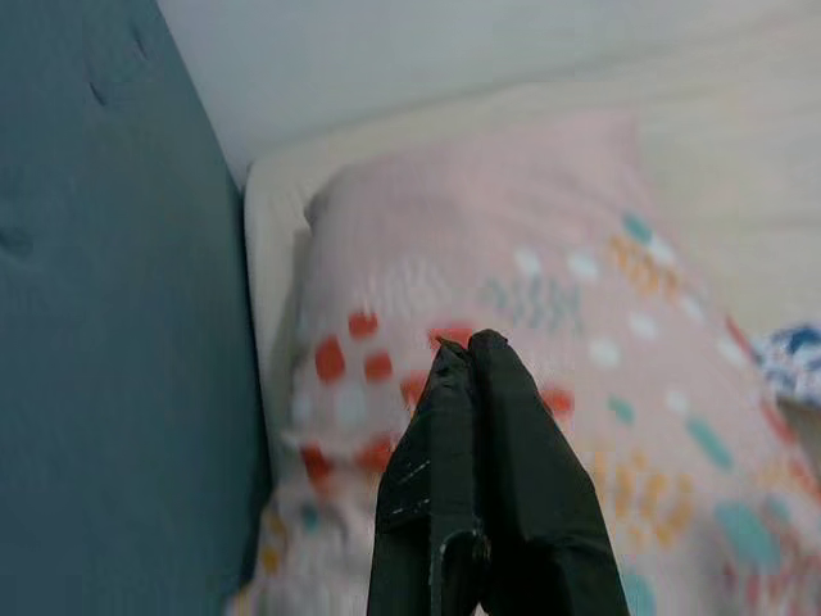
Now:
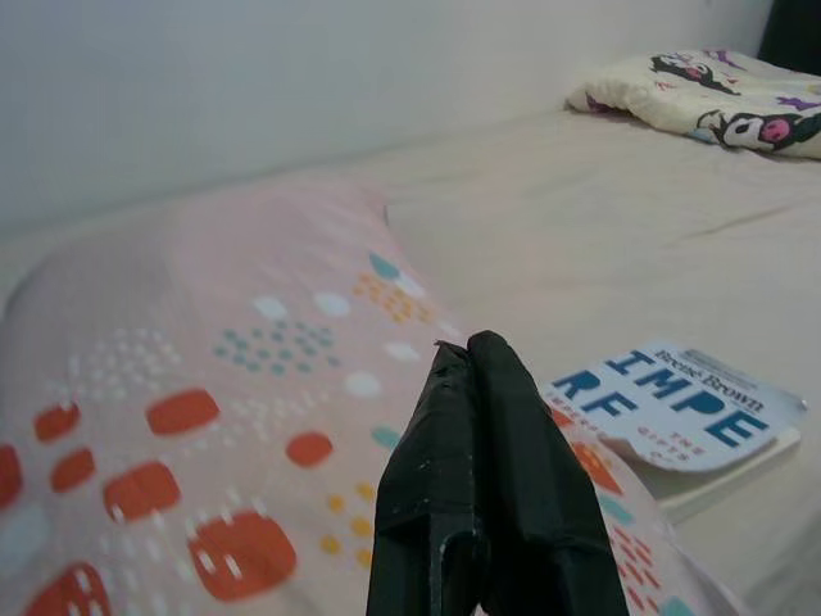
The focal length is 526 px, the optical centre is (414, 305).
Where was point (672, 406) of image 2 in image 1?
out of view
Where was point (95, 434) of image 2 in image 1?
[390, 343]
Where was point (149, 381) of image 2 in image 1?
[427, 310]
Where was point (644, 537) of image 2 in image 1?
out of view
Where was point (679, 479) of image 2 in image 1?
out of view
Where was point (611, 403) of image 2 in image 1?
out of view
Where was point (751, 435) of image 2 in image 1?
out of view
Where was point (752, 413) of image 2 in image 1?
out of view
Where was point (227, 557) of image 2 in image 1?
hidden
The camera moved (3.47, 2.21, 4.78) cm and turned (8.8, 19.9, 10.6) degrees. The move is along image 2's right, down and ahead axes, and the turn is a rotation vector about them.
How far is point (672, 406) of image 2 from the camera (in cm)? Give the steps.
In image 1: out of view, so can't triangulate
Estimated depth ≈ 41.5 cm
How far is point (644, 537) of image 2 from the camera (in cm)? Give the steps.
In image 1: out of view, so can't triangulate
Estimated depth ≈ 23.8 cm
